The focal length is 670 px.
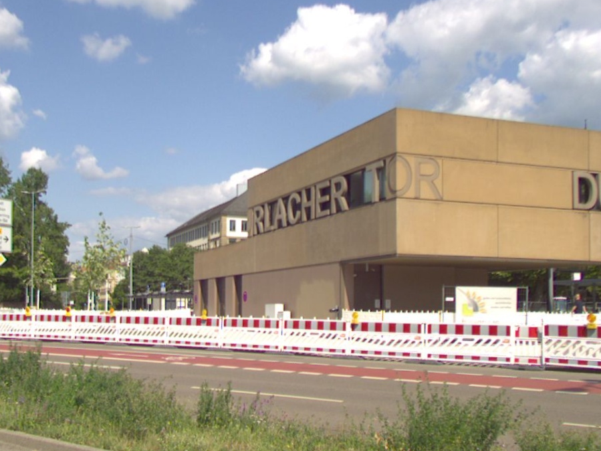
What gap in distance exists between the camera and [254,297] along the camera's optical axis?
32.5 metres

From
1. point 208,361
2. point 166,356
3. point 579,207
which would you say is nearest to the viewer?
point 208,361

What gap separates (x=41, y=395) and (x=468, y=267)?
854 inches

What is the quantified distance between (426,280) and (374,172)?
556 centimetres

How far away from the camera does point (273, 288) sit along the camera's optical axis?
30.5 meters

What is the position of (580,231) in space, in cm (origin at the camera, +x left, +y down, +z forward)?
(-980, 29, 2559)

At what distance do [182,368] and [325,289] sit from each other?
11827 mm

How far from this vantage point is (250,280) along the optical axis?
33.1m

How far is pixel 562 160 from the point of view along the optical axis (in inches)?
1006

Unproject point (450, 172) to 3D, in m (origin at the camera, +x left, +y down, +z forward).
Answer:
(-4.90, -1.66, 23.45)

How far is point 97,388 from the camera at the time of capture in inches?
310

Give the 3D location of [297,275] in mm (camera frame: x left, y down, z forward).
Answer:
(177, 2065, 28487)

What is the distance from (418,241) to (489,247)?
113 inches

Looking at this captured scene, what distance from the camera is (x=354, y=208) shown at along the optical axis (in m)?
26.8

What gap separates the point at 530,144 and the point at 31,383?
21.0 metres

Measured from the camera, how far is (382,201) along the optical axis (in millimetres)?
23235

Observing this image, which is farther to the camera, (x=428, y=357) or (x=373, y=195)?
(x=373, y=195)

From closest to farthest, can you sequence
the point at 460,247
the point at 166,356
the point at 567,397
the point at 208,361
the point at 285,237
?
the point at 567,397 → the point at 208,361 → the point at 166,356 → the point at 460,247 → the point at 285,237

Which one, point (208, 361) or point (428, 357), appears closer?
point (208, 361)

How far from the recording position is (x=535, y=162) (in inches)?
988

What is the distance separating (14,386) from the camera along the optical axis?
28.6 ft

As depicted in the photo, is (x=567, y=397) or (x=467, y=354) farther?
(x=467, y=354)

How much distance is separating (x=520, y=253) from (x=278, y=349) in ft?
31.6
